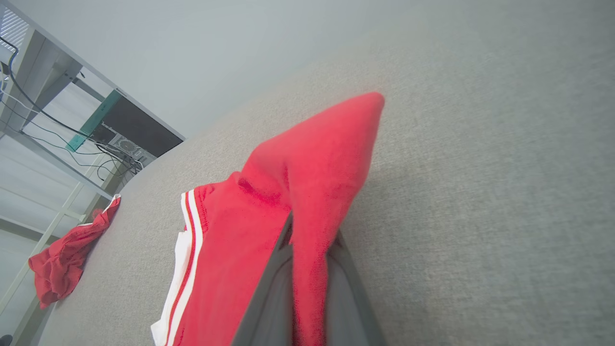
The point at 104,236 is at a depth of 45.5 cm.
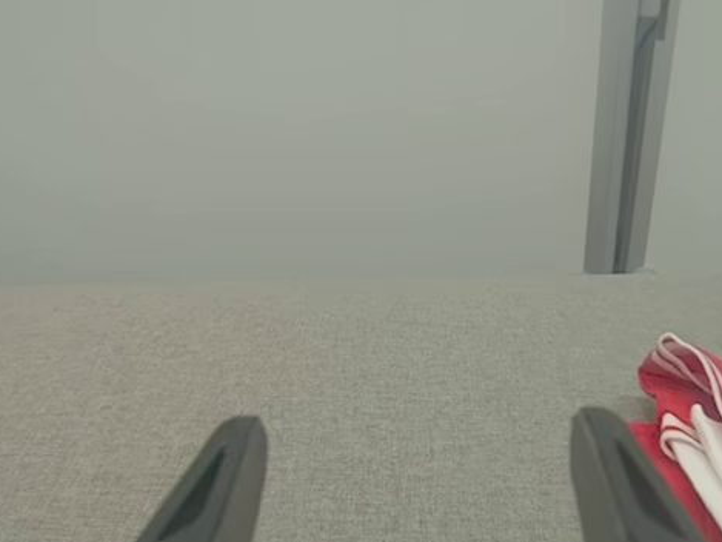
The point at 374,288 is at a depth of 46.3 cm.
